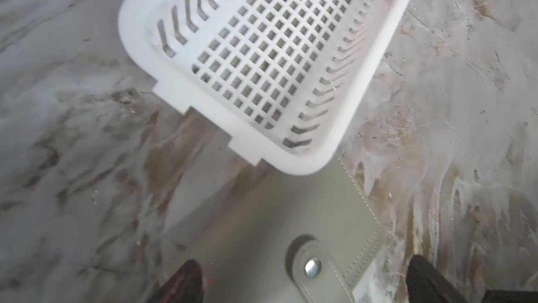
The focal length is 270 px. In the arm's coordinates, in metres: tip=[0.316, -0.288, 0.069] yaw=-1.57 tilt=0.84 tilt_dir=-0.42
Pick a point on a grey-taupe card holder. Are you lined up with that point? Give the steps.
Grey-taupe card holder: pixel (286, 252)
Spot straight below the gripper: (261, 248)
Gap right in the picture ≈ 0.012 m
Gap up in the picture ≈ -0.002 m
Picture right, in the arm's axes = (cos(yaw), sin(yaw)) = (cos(-1.57), sin(-1.57)) = (0.001, -1.000)
Picture up, in the arm's axes = (-sin(yaw), cos(yaw)) = (1.000, 0.001)
Move = gap right · picture right + gap up · picture up = 0.012 · (0.001, -1.000) + (-0.002) · (1.000, 0.001) = (-0.002, -0.012) m
New position = tip + move = (0.316, -0.288) + (-0.002, -0.012) = (0.314, -0.300) m
Distance to move = √((-0.002)² + (-0.012)²) = 0.012 m
Lined up (within 0.02 m)? 0.012 < 0.02, so yes
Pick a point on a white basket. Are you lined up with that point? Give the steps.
White basket: pixel (259, 43)
Spot straight below the gripper: (261, 248)
Gap right in the picture ≈ -0.008 m
Gap up in the picture ≈ 0.108 m
Picture right, in the arm's axes = (cos(yaw), sin(yaw)) = (cos(-1.57), sin(-1.57)) = (0.001, -1.000)
Picture up, in the arm's axes = (-sin(yaw), cos(yaw)) = (1.000, 0.001)
Move = gap right · picture right + gap up · picture up = -0.008 · (0.001, -1.000) + 0.108 · (1.000, 0.001) = (0.108, 0.008) m
New position = tip + move = (0.316, -0.288) + (0.108, 0.008) = (0.424, -0.280) m
Distance to move = √(0.108² + 0.008²) = 0.108 m
Lined up (within 0.02 m)? 0.108 ≥ 0.02, so no
